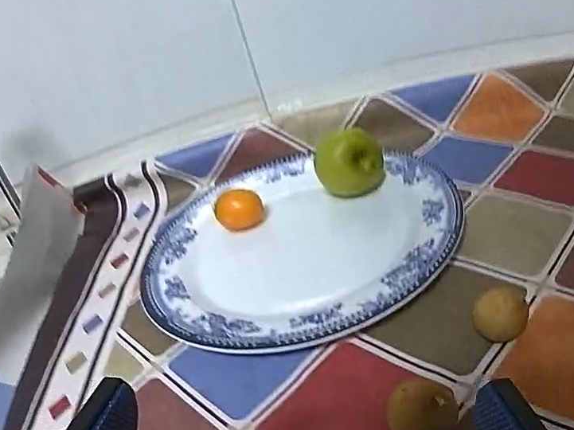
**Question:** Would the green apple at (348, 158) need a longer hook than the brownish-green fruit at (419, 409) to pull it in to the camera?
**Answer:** yes

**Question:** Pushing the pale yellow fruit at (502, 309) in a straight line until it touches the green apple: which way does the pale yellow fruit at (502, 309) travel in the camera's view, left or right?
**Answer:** left

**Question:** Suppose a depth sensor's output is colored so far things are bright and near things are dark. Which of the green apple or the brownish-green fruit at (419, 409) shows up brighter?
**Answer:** the green apple

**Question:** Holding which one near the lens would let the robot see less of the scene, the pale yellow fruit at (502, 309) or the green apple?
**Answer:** the green apple

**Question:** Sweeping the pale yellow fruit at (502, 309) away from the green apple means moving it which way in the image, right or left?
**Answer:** right

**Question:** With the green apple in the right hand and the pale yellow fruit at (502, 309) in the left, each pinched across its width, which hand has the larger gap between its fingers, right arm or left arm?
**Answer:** right arm

